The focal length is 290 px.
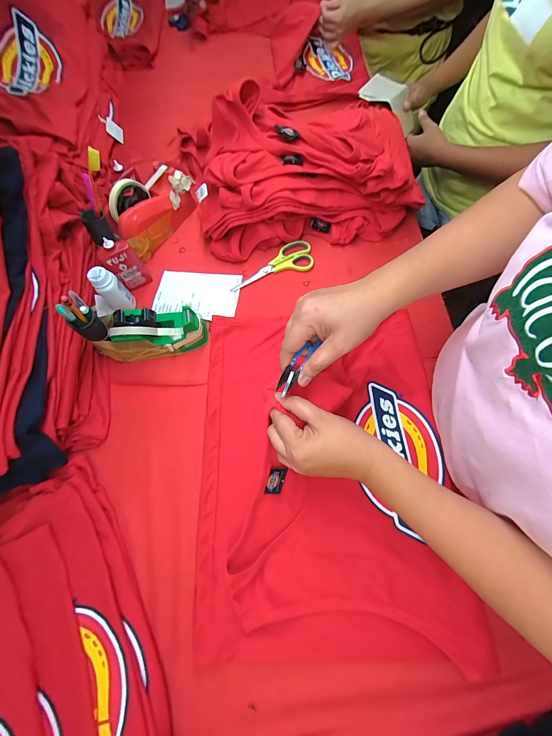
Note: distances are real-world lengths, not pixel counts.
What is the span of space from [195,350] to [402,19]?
1051mm

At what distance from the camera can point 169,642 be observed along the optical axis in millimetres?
389

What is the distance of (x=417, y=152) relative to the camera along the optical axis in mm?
657

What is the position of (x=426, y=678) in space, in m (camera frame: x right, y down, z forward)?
(0.194, 0.399, 0.370)

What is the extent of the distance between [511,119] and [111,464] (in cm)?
96.2

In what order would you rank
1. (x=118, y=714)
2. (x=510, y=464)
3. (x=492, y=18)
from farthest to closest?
(x=492, y=18) → (x=118, y=714) → (x=510, y=464)

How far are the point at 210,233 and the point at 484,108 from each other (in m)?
0.596

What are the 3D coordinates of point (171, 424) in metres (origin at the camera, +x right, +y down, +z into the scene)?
(-0.179, 0.096, 0.496)

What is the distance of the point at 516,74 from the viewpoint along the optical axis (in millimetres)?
514

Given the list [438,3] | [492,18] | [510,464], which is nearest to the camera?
[510,464]

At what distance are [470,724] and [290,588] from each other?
0.254m

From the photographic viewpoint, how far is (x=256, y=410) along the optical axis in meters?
0.508

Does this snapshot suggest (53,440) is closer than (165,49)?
Yes

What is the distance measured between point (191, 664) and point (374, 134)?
3.014 ft

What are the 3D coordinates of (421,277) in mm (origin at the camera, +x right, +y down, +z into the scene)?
(160, -99, 316)

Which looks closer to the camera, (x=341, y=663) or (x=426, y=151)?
(x=341, y=663)

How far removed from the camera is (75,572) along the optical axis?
407mm

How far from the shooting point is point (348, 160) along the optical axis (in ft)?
1.778

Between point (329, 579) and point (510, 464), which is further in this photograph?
point (329, 579)

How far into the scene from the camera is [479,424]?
0.953ft

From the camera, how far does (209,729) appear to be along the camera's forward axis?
35.7 cm

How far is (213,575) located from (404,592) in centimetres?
26.7

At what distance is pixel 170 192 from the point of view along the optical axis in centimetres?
59.6
